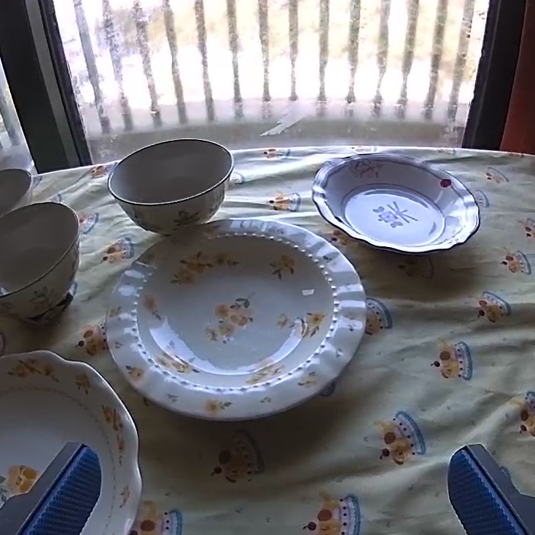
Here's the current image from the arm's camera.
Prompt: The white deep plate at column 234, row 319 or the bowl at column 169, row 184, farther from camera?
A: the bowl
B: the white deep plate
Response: A

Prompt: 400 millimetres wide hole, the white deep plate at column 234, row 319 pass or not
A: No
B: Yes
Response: B

